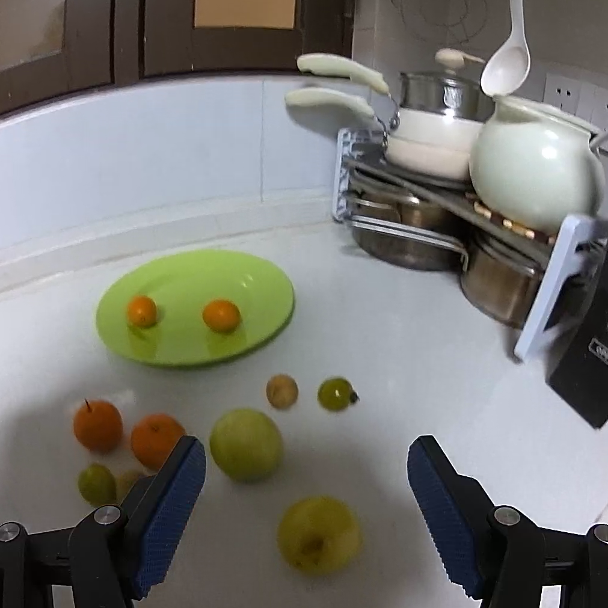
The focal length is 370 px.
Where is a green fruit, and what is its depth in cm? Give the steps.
Pixel: (246, 443)
Edges: (220, 418), (273, 471)
Size in the image = √((273 - 220)² + (471 - 418)²) = 75 px
Actual size ≈ 5.0 cm
Distance from the camera = focal length × actual size / size in the image = 370 × 5.0 / 75 = 24.7 cm
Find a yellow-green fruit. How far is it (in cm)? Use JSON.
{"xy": [95, 482], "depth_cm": 20.6}
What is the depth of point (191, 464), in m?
0.10
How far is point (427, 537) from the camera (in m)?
0.21
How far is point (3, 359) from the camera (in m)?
0.32
